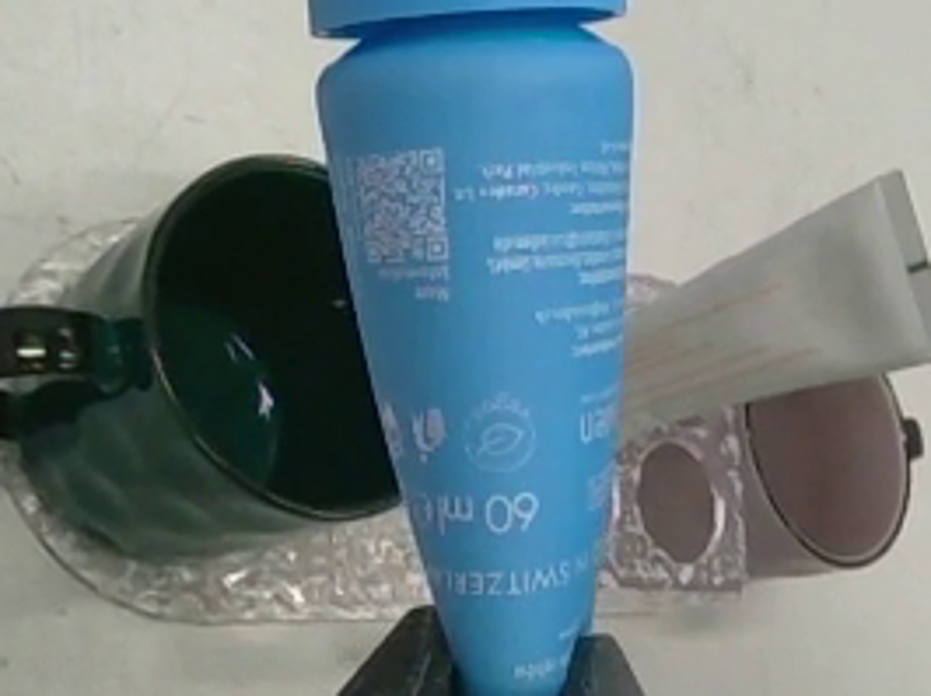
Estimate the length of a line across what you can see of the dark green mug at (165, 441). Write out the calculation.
Actual span ≈ 7.7 cm
Opposite edges: (115, 241), (193, 553)
Apparent span = √((193 − 115)² + (553 − 241)²) = 322 px
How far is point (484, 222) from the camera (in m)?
0.114
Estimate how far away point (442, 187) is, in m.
0.114
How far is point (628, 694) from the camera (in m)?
0.119
